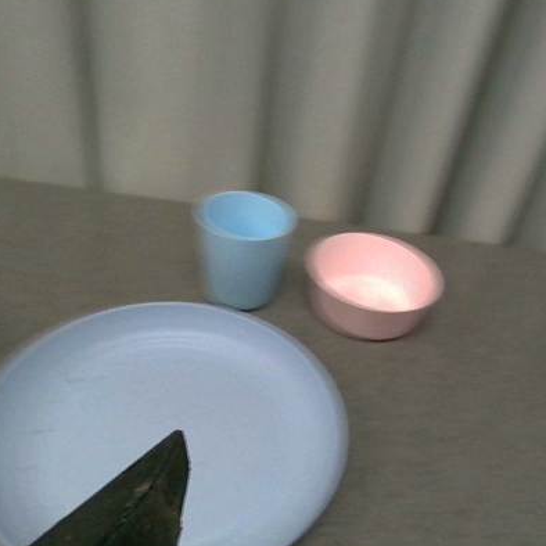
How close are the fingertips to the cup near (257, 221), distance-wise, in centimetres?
42.8 cm.
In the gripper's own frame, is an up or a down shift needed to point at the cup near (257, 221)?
Down.
